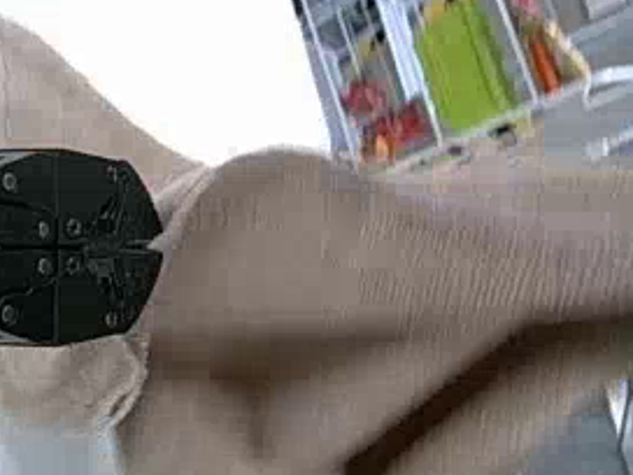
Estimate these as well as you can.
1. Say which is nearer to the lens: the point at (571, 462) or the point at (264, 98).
point at (264, 98)
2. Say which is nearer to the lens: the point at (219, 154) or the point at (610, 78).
point at (219, 154)
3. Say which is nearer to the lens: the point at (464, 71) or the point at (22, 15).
point at (22, 15)
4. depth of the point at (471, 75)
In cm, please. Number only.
139
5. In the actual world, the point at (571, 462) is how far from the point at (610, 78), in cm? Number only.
364
